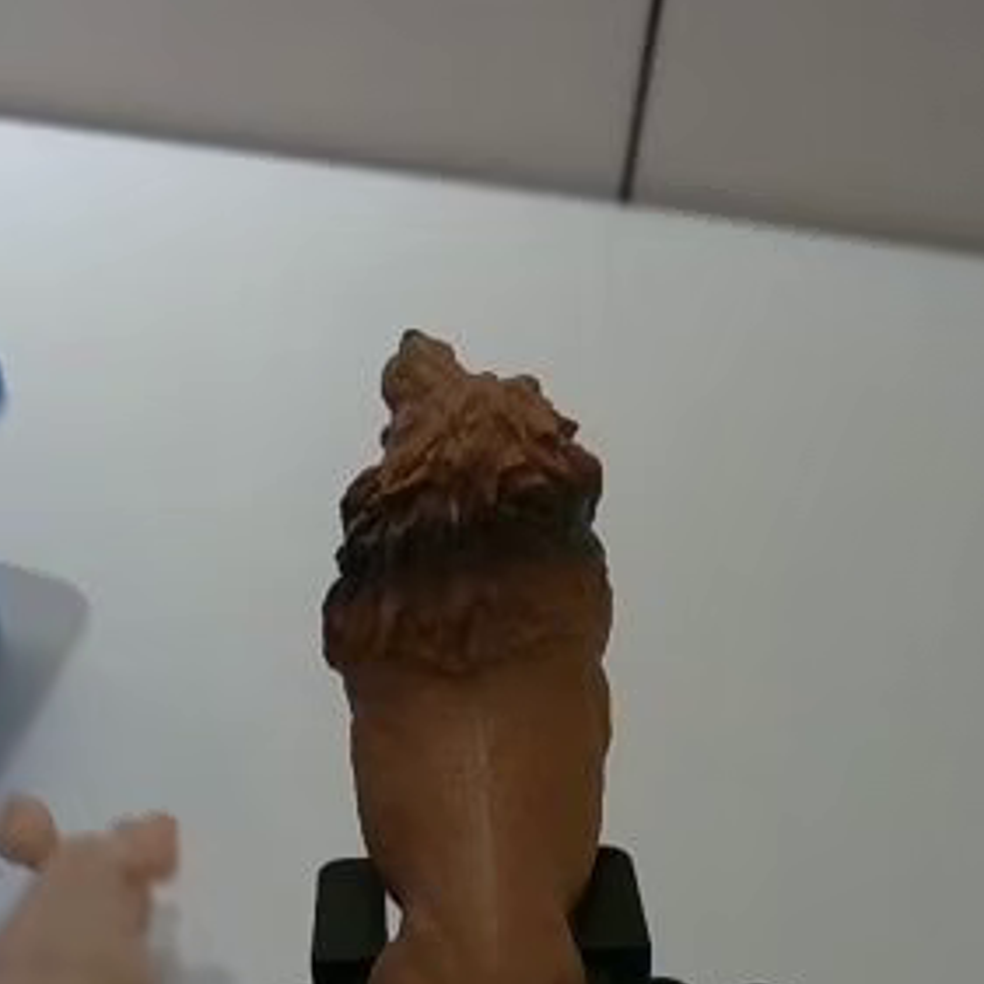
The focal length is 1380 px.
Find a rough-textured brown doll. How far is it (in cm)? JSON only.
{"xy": [467, 611], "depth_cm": 15.9}
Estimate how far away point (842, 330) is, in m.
0.436
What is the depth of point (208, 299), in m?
0.429
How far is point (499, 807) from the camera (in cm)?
15.5
